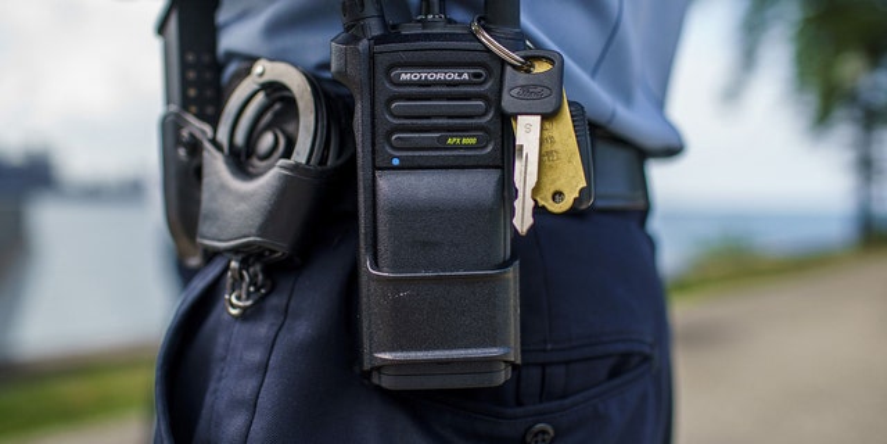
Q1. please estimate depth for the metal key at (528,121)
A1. 523 mm.

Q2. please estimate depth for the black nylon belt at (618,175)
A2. 657 mm.

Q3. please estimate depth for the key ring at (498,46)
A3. 518 mm.

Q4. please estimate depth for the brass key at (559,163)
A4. 529 mm.

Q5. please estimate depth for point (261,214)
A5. 554 mm.

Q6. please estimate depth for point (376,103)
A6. 523 mm.

